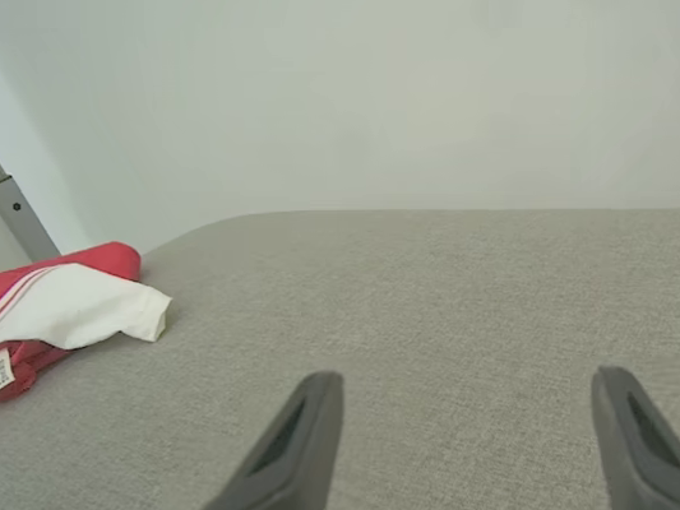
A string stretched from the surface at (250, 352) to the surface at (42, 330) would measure 146 mm.
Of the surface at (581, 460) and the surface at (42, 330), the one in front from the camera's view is the surface at (581, 460).
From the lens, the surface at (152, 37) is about 896 mm away.
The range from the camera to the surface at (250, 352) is 344 mm.
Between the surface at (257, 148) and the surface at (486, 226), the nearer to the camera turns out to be the surface at (486, 226).
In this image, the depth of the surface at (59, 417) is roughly 359 mm.
